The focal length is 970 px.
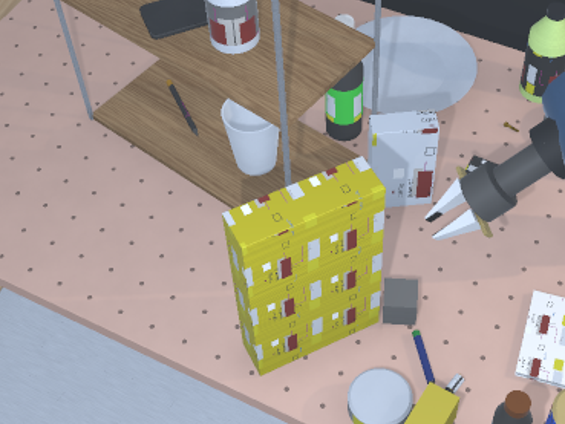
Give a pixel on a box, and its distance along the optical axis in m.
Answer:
(404,155), 1.403 m

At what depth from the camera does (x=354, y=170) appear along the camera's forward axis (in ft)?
3.79

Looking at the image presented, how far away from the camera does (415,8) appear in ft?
6.64

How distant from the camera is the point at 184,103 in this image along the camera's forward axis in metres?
1.64

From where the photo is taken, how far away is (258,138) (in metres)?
1.45

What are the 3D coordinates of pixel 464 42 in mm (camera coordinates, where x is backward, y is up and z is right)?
(-1687, 296, 317)

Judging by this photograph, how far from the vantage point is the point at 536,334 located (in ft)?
4.40

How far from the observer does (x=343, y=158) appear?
61.04 inches

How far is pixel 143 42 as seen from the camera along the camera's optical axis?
1.36m

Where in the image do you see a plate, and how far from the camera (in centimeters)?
[417,65], 167.9 centimeters

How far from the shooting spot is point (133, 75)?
5.587 feet

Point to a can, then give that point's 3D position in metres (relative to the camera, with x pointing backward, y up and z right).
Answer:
(380, 401), at (-1.264, -0.246, 0.127)
